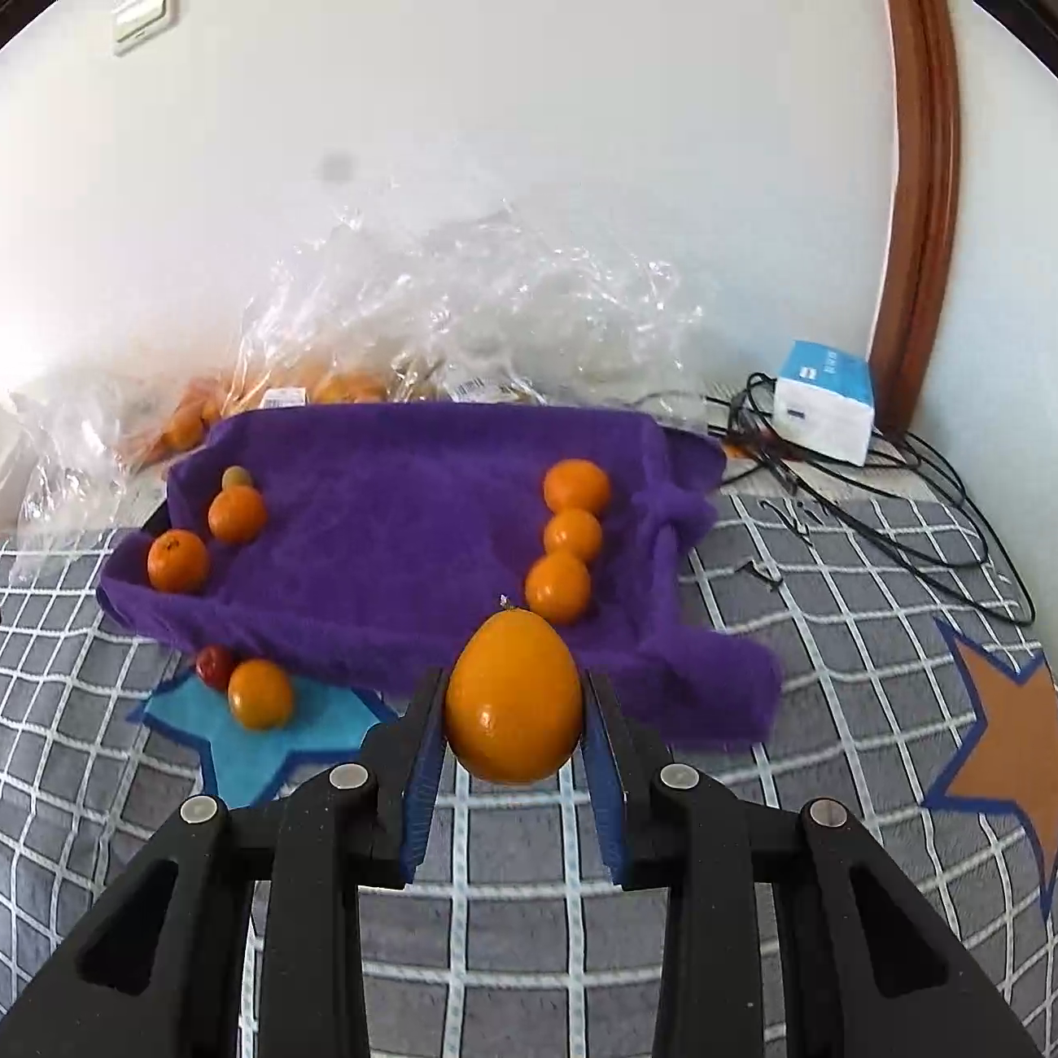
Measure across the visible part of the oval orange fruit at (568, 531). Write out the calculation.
Actual size ~ 3.0 cm
Edge pixels: (546, 526), (601, 540)
Size in the image = sqrt((601 - 546)**2 + (540 - 526)**2) = 57 px
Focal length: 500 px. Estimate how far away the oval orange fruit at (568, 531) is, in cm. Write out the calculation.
Distance from the camera = focal length * actual size / size in the image = 500 * 3.0 / 57 = 26.3 cm
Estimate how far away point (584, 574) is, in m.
0.237
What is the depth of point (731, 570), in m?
0.264
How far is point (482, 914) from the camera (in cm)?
15.1
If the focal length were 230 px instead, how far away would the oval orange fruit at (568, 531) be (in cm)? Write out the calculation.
Distance from the camera = focal length * actual size / size in the image = 230 * 3.0 / 57 = 12.1 cm
